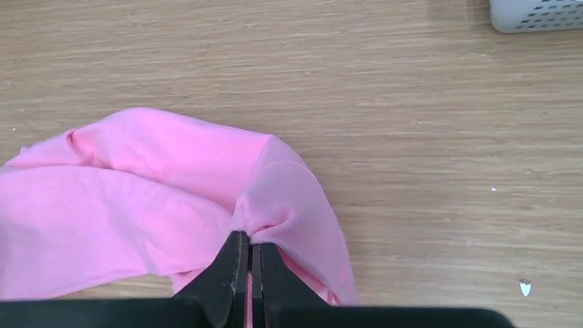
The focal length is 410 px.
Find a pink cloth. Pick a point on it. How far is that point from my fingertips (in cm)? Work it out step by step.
Where the fingertips would meet: at (250, 243), depth ≈ 14.9 cm
Pink cloth: at (138, 192), depth ≈ 40.2 cm
Ahead = object depth − fingertip depth = 40.2 − 14.9 = 25.3 cm
Right of the fingertips ≈ -11.6 cm
Down from the fingertips ≈ -2.0 cm
Distance = √(ahead² + right² + down²) = √(25.3² + (-11.6)² + (-2.0)²) = 27.9 cm
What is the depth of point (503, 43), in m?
0.402
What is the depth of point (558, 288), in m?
0.341
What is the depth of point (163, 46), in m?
0.493
